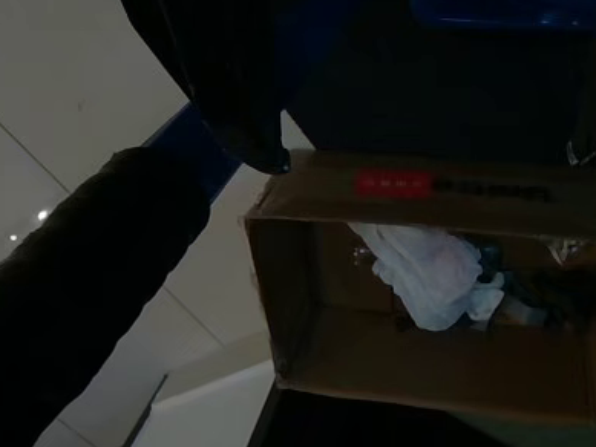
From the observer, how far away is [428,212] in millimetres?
625

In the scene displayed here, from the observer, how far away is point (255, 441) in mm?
776

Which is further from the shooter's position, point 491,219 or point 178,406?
point 178,406

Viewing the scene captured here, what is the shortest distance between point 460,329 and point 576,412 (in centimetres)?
18.4

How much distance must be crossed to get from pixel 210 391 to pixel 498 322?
448 millimetres

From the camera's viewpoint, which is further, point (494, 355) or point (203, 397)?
point (203, 397)

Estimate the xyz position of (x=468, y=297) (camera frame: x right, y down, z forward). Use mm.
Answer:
(202, 88, 709)

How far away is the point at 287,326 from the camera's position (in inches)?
31.37

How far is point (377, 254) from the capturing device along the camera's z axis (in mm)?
718

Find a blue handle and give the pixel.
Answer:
(319, 11)

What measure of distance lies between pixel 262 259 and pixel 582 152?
626 mm

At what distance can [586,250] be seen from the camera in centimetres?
72.1

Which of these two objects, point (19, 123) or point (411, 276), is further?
point (19, 123)

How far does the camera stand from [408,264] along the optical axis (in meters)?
0.69

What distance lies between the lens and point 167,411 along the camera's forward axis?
3.255ft

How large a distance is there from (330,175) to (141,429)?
1.871 ft

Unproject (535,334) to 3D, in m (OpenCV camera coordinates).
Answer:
(0.318, 0.149, 0.788)

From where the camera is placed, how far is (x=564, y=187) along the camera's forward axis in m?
0.64
